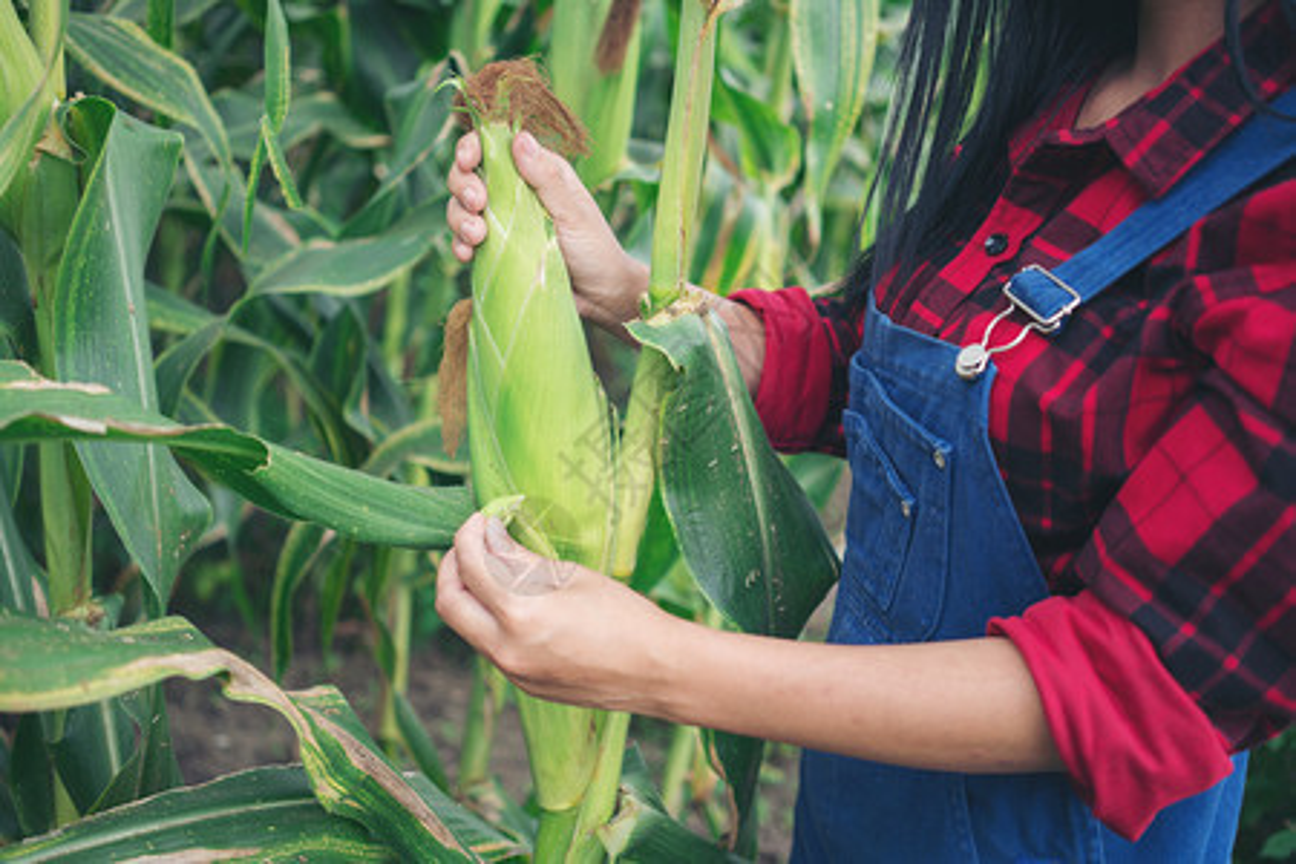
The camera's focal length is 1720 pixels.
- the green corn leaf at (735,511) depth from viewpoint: 34.3 inches
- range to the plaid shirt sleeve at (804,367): 38.4 inches
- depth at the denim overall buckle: 30.0 inches
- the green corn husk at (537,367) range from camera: 31.6 inches
